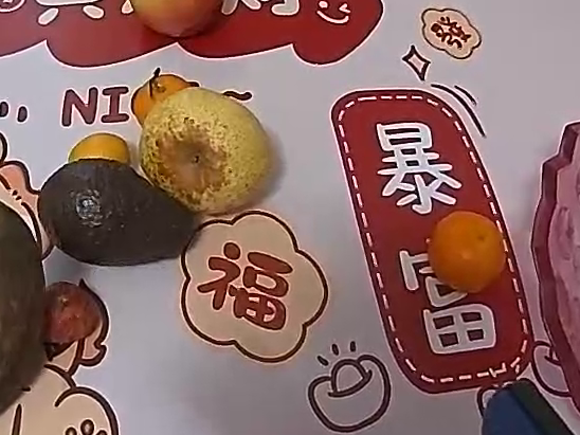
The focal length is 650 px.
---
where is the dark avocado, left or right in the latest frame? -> left
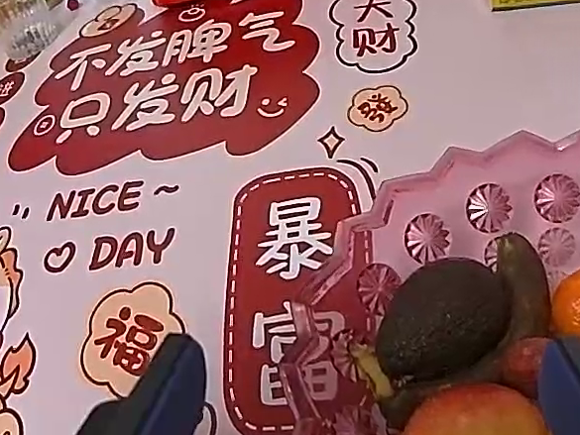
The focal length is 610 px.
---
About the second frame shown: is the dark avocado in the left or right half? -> right
